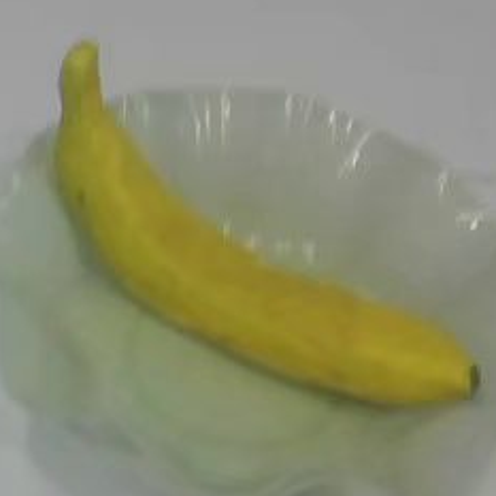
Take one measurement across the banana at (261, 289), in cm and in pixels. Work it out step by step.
Actual size ≈ 17.3 cm
Endpoints: (60, 126), (400, 403)
Apparent size = √((400 − 60)² + (403 − 126)²) = 439 px
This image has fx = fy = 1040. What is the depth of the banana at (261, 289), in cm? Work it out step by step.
Distance = focal length × actual size ÷ apparent size = 1040 × 17.3 ÷ 439 = 41.0 cm
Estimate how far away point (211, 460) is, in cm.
40.2
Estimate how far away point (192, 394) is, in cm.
42.2
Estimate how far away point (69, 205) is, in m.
0.429
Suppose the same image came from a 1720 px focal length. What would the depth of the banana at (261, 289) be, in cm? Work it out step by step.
Distance = focal length × actual size ÷ apparent size = 1720 × 17.3 ÷ 439 = 67.8 cm
